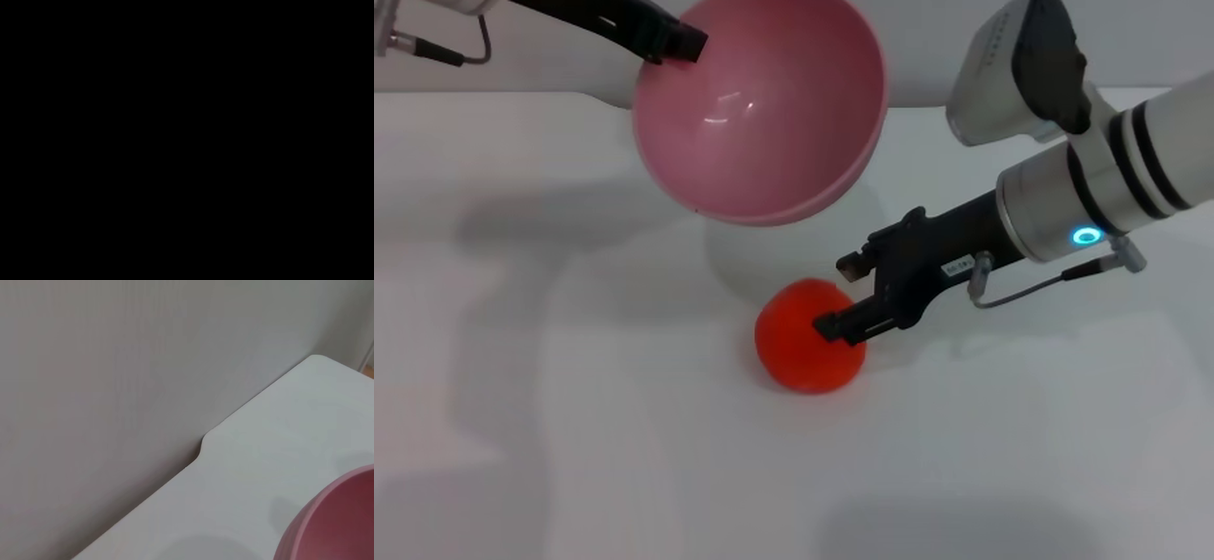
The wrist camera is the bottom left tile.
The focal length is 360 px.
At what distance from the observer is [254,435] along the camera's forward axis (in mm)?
578

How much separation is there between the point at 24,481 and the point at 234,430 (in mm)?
349

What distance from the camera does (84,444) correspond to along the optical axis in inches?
13.91

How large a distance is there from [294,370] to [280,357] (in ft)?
0.300

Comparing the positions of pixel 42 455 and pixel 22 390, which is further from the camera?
pixel 42 455

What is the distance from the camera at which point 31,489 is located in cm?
32.8

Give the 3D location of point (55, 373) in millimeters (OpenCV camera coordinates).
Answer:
(-100, -37, 280)

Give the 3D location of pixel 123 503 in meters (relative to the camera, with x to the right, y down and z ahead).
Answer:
(-0.080, 0.111, 0.481)

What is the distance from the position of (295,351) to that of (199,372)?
328mm

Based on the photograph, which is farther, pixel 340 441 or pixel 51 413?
pixel 340 441

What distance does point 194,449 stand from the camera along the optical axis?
568mm

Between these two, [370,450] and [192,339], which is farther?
[370,450]

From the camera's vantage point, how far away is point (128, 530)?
0.437m

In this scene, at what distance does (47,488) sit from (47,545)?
0.091 m

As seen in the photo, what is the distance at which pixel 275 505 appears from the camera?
1.572ft

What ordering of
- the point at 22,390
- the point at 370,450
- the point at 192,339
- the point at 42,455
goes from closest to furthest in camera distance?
the point at 22,390 < the point at 42,455 < the point at 192,339 < the point at 370,450

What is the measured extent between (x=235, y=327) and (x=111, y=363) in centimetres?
20.6

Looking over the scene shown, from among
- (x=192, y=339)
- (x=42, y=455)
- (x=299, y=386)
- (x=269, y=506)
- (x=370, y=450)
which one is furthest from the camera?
(x=299, y=386)

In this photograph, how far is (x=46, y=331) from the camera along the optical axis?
0.255m

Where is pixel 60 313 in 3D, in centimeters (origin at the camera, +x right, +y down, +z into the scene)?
(-8.7, -7.7, 25.5)

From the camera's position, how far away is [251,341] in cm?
52.3

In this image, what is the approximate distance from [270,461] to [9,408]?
1.261 ft

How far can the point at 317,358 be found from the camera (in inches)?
30.40
